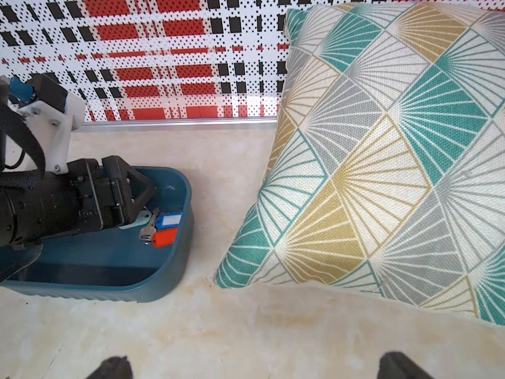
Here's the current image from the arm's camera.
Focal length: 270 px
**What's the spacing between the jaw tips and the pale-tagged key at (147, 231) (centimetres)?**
Around 32.5 centimetres, I'd say.

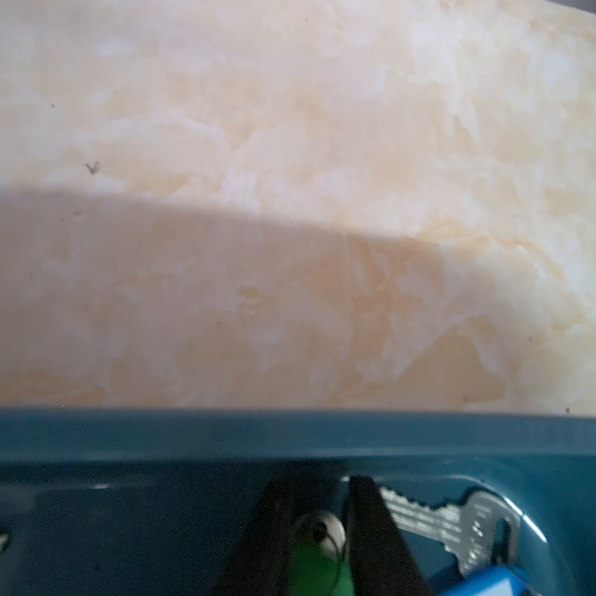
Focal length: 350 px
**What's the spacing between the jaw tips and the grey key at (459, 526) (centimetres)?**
Around 5.0 centimetres, I'd say.

